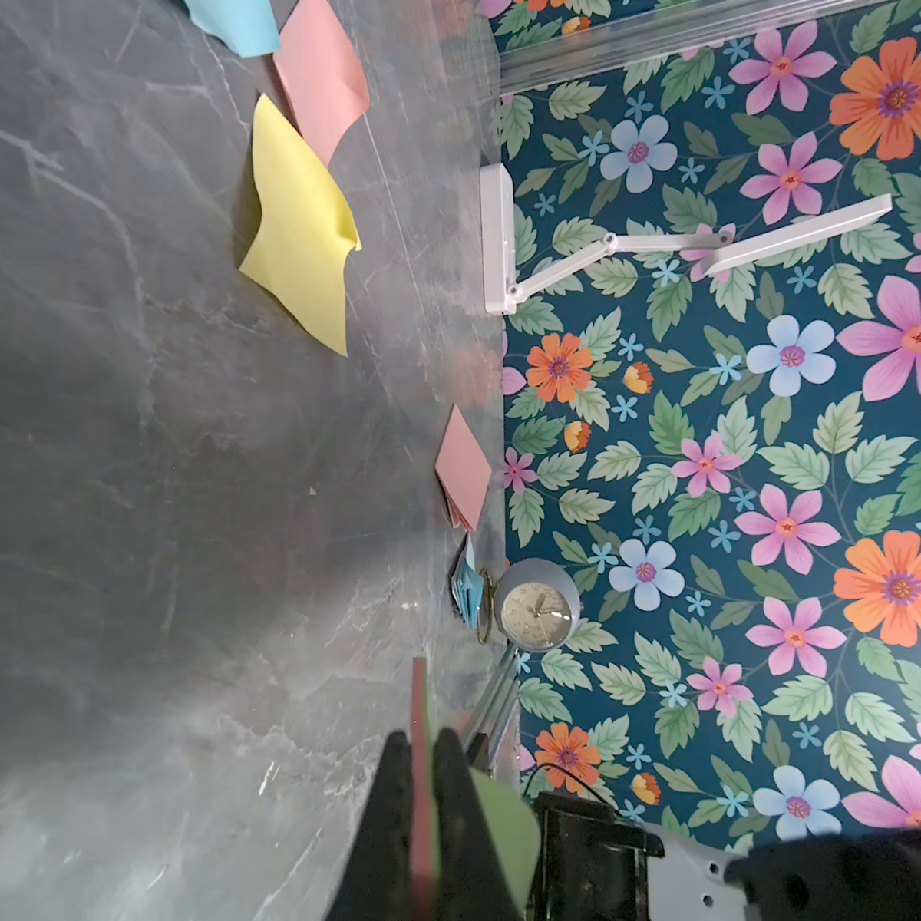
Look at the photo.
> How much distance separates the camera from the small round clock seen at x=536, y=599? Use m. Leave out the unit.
0.521
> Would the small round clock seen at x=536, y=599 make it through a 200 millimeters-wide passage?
yes
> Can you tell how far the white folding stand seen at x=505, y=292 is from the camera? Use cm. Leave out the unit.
56.2
